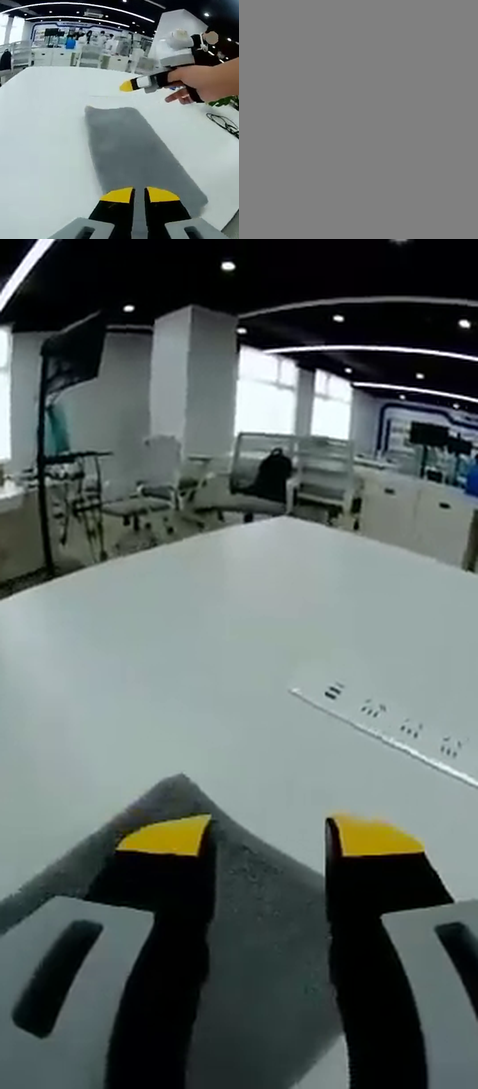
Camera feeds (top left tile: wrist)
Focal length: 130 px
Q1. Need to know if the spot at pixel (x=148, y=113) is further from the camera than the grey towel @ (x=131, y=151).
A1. yep

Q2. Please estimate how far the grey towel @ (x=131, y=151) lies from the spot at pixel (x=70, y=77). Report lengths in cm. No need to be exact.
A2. About 61 cm, straight-line.

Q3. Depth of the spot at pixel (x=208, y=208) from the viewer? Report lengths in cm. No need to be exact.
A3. Looks like 18 cm.

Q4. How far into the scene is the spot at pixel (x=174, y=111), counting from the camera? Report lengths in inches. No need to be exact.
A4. Roughly 23 in from the viewpoint.

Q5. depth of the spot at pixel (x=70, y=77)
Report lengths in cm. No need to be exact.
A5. Roughly 72 cm from the viewpoint.

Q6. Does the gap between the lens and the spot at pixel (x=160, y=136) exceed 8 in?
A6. yep

